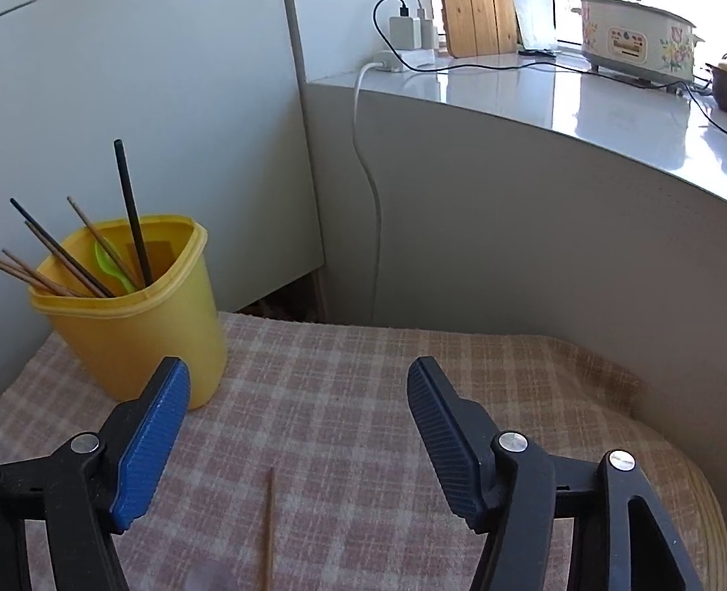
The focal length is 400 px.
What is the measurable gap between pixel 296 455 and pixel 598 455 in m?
0.236

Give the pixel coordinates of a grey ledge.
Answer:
(633,106)

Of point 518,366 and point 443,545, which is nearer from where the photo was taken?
point 443,545

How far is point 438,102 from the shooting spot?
0.357 meters

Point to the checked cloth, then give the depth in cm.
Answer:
(372,412), 31.5 cm

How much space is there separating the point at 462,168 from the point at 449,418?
336mm

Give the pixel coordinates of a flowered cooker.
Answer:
(633, 31)

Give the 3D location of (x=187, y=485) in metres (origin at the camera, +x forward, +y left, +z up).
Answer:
(0.260, 0.126, -0.148)

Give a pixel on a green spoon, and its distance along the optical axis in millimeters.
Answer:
(112,266), 302 millimeters

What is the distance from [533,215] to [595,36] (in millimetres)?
520

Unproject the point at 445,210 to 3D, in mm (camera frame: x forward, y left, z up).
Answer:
(420, -90, 90)

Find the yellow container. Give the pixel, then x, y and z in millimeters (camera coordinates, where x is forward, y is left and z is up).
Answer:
(138,328), at (234, 146, -24)

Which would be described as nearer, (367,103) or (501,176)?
(501,176)

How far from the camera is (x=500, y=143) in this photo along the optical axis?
1.080 ft

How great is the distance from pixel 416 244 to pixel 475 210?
106mm

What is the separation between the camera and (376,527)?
24.0 cm

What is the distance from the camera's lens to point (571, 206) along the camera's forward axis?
1.000 feet

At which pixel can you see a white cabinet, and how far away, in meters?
(47, 86), 0.281 meters

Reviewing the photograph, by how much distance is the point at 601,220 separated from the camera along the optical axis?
287mm

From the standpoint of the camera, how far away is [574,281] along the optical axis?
335 mm

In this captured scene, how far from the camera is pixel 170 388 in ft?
0.300

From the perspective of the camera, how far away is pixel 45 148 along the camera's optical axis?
12.33 inches

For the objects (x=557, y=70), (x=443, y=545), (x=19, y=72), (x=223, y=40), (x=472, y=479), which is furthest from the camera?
(x=557, y=70)
